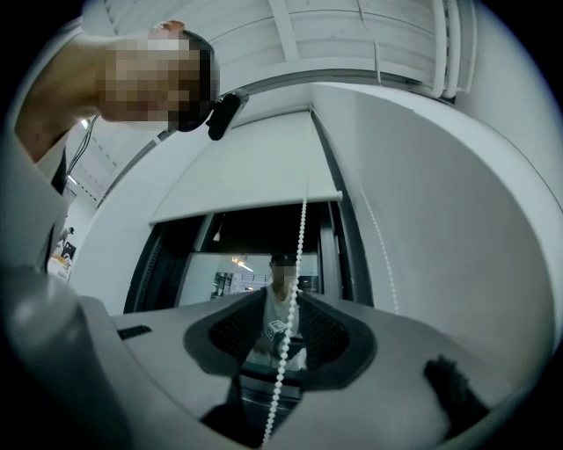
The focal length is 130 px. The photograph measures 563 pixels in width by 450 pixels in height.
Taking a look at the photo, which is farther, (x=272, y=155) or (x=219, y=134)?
(x=272, y=155)

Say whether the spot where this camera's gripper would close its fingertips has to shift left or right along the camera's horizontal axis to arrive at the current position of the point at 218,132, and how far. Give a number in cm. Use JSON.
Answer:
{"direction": "left", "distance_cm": 9.4}

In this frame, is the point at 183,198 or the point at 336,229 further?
the point at 183,198

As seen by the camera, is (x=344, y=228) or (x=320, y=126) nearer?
(x=344, y=228)

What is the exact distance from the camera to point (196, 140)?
68.9 cm

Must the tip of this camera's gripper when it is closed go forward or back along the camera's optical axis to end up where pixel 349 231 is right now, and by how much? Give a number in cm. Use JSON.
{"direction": "forward", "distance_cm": 15.2}

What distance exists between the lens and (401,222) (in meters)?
0.114

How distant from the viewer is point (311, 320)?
8.2cm

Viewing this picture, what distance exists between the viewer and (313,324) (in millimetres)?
80

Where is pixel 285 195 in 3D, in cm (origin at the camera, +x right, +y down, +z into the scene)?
(0.7, -7.3, 32.4)

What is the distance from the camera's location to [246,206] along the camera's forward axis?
33.6 cm

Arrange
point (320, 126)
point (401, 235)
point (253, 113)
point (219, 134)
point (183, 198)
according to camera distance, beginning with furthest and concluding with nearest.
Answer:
point (253, 113), point (320, 126), point (183, 198), point (219, 134), point (401, 235)

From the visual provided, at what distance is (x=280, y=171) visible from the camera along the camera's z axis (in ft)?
1.280

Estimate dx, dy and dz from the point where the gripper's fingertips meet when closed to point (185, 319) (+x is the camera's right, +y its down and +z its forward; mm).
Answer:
(-35, -12, -64)

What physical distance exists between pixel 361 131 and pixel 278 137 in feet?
1.632

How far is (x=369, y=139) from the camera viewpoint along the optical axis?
0.516 ft

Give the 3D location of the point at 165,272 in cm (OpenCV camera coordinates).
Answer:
(-51.0, 20.7, 45.2)

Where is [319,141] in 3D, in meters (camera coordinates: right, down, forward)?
(0.148, -0.334, 0.467)

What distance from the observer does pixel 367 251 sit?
217mm

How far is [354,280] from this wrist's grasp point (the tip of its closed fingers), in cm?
17.1

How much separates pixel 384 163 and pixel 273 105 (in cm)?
113.6

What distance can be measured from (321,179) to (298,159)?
0.443ft

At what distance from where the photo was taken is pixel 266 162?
1.466 feet

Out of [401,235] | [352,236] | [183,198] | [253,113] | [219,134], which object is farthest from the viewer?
[253,113]

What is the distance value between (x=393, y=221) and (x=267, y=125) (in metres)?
0.932

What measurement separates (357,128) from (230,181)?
15.32 inches

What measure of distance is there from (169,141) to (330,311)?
90.6cm
